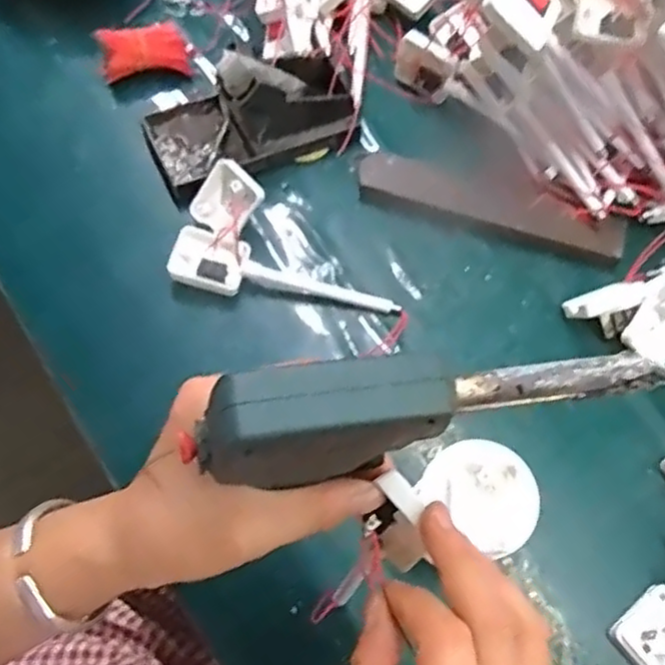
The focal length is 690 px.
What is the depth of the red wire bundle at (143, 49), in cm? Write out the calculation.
Opposite edges: (103, 56), (192, 47)
Real span ≈ 6.8 cm
Apparent span = √((192 - 103)² + (56 - 47)²) = 89 px
Depth = focal length · real span / apparent span = 690 · 6.8 / 89 = 52.7 cm
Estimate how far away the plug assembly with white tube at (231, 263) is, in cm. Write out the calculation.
Opposite edges: (220, 158), (399, 315)
Real span ≈ 16.4 cm
Apparent span = √((399 - 220)² + (315 - 158)²) = 238 px
Depth = focal length · real span / apparent span = 690 · 16.4 / 238 = 47.5 cm
